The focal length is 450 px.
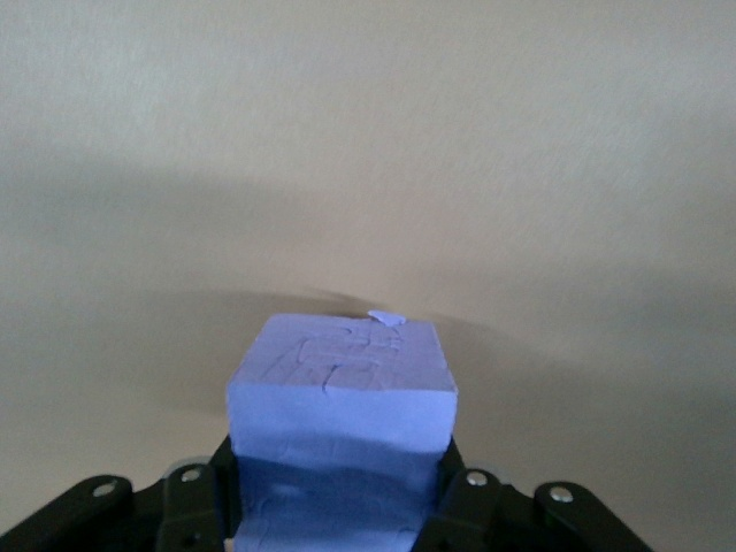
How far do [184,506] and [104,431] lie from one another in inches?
6.67

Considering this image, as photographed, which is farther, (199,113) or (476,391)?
(476,391)

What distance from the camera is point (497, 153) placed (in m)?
0.20

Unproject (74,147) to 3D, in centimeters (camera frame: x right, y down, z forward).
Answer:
(-13.6, -6.1, 20.2)

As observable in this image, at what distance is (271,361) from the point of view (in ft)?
0.42

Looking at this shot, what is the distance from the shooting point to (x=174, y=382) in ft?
0.74

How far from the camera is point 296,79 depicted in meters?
0.19

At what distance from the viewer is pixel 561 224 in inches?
7.95

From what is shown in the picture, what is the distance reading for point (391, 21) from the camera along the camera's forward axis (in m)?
0.19

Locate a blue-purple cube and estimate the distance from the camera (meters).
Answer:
(340, 397), 0.116 meters

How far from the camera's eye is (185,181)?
204 mm

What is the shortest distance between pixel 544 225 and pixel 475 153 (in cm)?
4.6

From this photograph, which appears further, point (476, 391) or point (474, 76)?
point (476, 391)

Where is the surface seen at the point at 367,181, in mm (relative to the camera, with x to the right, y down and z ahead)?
(-2, -45, 201)

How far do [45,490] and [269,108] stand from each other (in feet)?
0.78

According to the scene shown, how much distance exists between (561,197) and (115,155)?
20.4 cm

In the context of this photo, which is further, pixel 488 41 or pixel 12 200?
pixel 12 200

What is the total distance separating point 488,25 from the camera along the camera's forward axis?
18.6 centimetres
